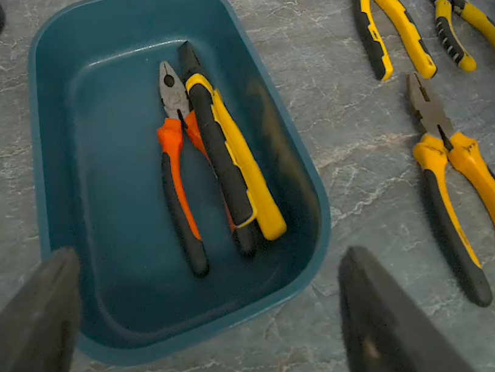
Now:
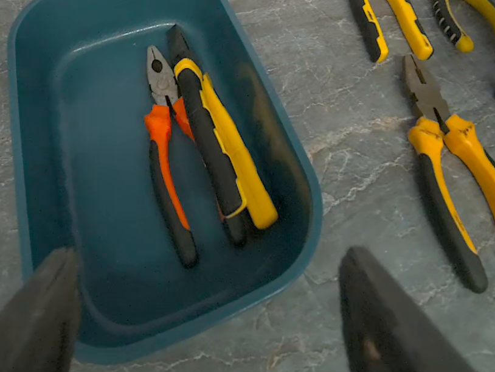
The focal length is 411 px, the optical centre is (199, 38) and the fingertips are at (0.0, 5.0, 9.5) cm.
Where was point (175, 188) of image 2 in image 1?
[186, 199]
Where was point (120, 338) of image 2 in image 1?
[132, 344]
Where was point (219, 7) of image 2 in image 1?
[230, 24]
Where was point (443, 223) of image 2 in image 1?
[447, 237]
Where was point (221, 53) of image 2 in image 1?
[231, 70]
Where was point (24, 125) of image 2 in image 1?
[43, 136]
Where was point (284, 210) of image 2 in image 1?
[293, 222]
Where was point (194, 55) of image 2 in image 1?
[205, 70]
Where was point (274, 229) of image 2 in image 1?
[283, 241]
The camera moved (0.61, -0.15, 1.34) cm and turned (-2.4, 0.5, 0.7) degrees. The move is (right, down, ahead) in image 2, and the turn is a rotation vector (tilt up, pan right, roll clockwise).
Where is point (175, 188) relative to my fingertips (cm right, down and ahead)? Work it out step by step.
Same point in image 1: (186, 199)
Lens distortion: small
With the camera's turn undone = (186, 199) rotated by (2.4, -0.5, -0.7) degrees = (184, 180)
Shift in x = 184 - 175 = 9 px, too small to triangulate
Depth by eye ≈ 28.5 cm
Right of the camera ≈ -1.7 cm
Down from the camera ≈ 9.8 cm
Offset = (right, down, depth) - fingertips = (-1.7, 9.8, 28.5) - (0.0, 5.0, 9.5) = (-1.7, 4.8, 19.0) cm
Would closing now pinch that exact spot? no
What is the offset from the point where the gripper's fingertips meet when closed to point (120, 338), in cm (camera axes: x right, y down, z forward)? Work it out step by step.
Same point in image 1: (132, 344)
Lens distortion: small
With the camera's turn undone = (132, 344) rotated by (2.4, -0.5, -0.7) degrees = (134, 319)
Shift in y = 319 - 338 = -19 px
Pixels from centre = 319 - 38 = 281 px
Depth = (focal length × move down - pixels from centre × move ahead) / shift = (411 × (-0.15) - 281 × 1.34) / (-19) = (-61.65 - 376.54) / (-19) = -438.19 / (-19) = 23.1 cm
Right of the camera ≈ -4.5 cm
Down from the camera ≈ 15.8 cm
Offset = (right, down, depth) - fingertips = (-4.5, 15.8, 23.1) - (0.0, 5.0, 9.5) = (-4.5, 10.8, 13.6) cm
Would closing now pinch that exact spot? no
